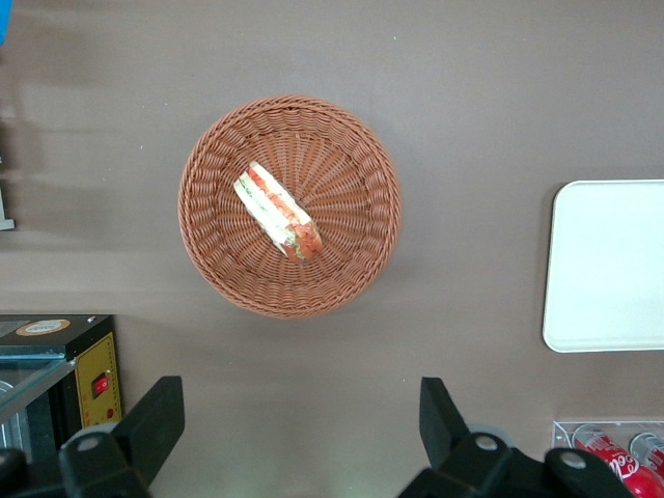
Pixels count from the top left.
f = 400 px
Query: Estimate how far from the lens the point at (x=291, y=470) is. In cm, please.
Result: 66.3
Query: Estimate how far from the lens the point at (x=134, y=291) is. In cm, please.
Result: 60.2
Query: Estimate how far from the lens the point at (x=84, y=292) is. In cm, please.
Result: 60.1
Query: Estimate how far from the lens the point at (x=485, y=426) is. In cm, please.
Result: 65.3
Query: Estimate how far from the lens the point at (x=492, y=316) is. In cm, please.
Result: 62.2
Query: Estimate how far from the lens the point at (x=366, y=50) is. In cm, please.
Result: 54.8
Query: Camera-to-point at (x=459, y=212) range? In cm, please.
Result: 59.1
